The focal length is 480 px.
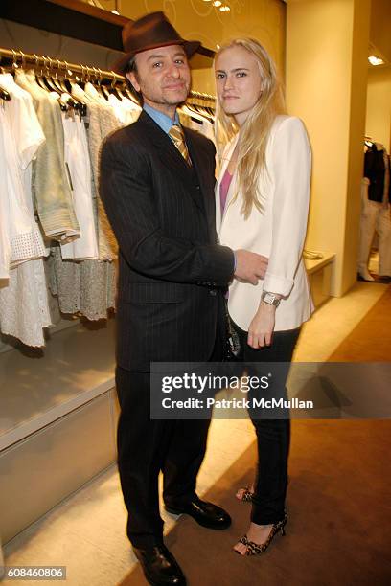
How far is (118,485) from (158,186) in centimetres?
128

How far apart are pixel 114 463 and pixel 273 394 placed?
97 centimetres

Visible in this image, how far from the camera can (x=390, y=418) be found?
232cm

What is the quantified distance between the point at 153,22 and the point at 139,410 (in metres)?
1.03

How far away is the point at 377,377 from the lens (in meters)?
2.76

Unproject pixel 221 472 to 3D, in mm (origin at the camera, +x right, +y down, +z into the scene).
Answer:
(109, 741, 1960)

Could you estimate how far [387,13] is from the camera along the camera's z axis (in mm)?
5199

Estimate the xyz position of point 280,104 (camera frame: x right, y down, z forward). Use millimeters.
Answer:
(222, -494, 1246)

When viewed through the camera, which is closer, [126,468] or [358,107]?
[126,468]

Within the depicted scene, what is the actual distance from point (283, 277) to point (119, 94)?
1248mm

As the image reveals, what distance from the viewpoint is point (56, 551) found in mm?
1580

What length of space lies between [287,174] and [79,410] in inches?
46.3

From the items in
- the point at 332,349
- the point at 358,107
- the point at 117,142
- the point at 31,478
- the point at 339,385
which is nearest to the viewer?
the point at 117,142

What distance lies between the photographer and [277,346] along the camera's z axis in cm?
133

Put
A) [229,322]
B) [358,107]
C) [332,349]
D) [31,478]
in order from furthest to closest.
[358,107] → [332,349] → [31,478] → [229,322]

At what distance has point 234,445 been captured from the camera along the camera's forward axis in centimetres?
214

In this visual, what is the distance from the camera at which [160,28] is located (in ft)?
3.97

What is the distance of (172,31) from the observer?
1241 millimetres

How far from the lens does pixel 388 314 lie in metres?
3.84

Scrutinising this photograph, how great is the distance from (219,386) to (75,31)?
1500 millimetres

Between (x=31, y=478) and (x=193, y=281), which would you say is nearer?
(x=193, y=281)

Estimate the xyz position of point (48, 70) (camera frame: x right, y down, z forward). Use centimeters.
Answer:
(-55, -83, 178)

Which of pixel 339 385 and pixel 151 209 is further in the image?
pixel 339 385
